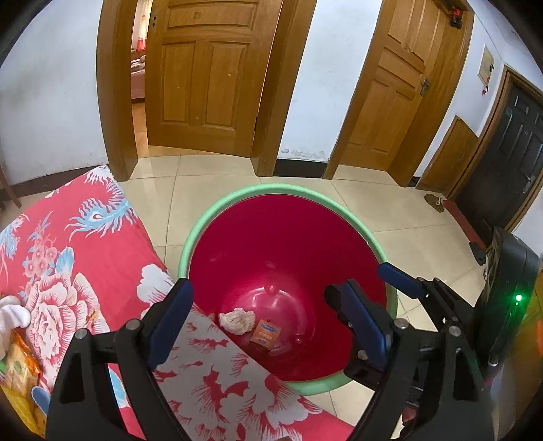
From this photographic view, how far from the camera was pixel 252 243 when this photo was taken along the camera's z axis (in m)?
0.329

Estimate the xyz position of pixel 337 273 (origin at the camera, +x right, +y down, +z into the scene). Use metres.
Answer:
(0.109, 0.079, 0.315)

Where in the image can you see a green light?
(519, 298)

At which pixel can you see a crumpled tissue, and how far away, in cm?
(237, 321), 35.6 cm

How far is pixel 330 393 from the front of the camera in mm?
494

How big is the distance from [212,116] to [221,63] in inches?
13.78

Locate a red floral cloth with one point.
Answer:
(85, 254)

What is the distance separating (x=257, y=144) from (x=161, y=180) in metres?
0.605

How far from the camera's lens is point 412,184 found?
1663 millimetres

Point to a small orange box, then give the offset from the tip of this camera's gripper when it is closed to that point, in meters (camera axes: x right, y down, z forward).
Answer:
(266,333), offset (-0.004, 0.164, 0.212)

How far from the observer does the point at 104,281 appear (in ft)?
0.440

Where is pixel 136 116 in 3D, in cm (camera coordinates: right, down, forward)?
(-134.7, -109.5, 159.0)

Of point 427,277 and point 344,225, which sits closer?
point 344,225

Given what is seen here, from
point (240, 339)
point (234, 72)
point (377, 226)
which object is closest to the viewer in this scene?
point (240, 339)

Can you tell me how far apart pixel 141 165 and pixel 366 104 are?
159.4 centimetres

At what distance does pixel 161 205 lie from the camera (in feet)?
3.096

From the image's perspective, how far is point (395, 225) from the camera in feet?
3.933

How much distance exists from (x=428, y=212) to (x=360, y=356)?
1.946m

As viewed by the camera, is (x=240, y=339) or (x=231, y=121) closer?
(x=240, y=339)

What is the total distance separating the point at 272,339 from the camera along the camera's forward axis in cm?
33.6

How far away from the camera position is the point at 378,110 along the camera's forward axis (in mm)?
1243
